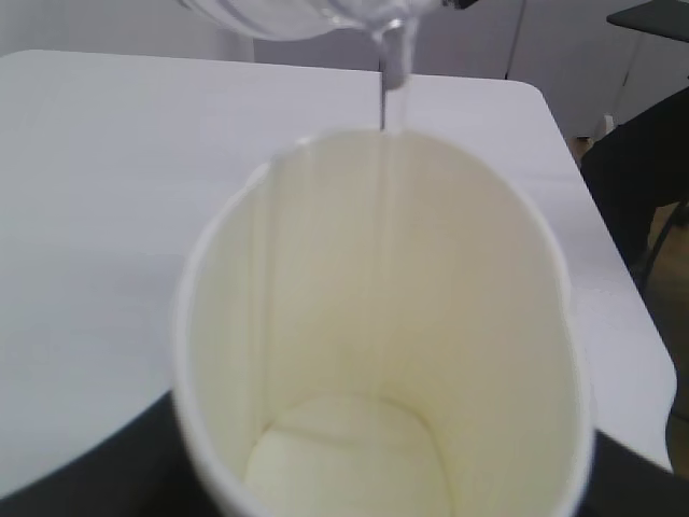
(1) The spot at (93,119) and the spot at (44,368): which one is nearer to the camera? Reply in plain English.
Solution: Pretty sure it's the spot at (44,368).
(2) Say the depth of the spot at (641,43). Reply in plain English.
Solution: It's about 140.4 centimetres away.
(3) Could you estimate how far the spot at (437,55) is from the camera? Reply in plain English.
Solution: 140.9 centimetres.
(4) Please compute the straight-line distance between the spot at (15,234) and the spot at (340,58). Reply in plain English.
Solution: I'd say 117.8 centimetres.
